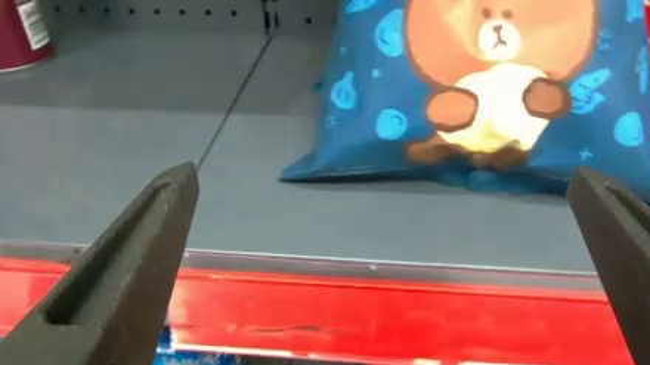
Prompt: Can you see whether the surface at column 200, row 49 or the surface at column 64, row 223 is farther from the camera?
Response: the surface at column 200, row 49

Prompt: For the log: distance between the surface at column 64, row 223 and the surface at column 200, row 49?
Response: 23.5 cm

Prompt: The surface at column 232, row 49 from the surface at column 421, row 98, distance?
Response: 26.0 cm

Prompt: Tell me the distance from the viewpoint to the surface at column 532, row 116.
Response: 22.3 cm

Prompt: Using depth, how far is the surface at column 375, row 84 from the surface at column 532, row 116?
Response: 7.5 cm

Prompt: What's the camera's distance to the surface at column 565, row 39?
Response: 21.5 cm

Prompt: Depth check: is the surface at column 421, row 98 in front of the surface at column 232, row 49 from the camera's point of view?
Response: yes

